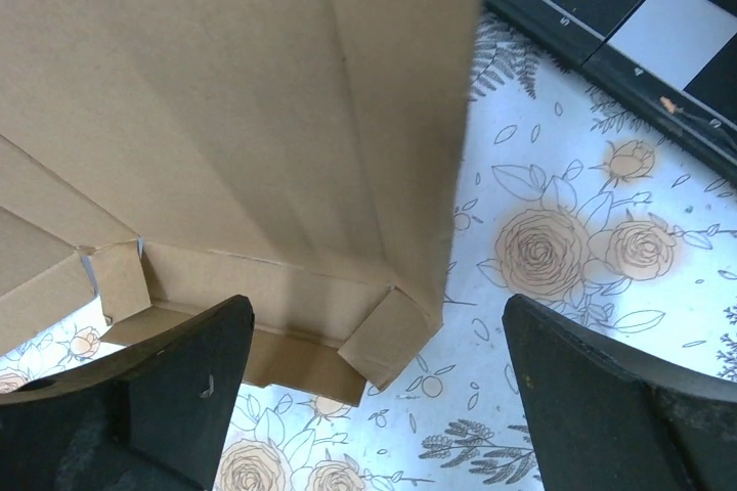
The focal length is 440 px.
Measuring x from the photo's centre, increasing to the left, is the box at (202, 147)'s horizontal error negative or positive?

Positive

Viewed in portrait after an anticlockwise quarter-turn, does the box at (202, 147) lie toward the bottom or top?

Bottom

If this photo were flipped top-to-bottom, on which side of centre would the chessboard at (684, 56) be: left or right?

Right

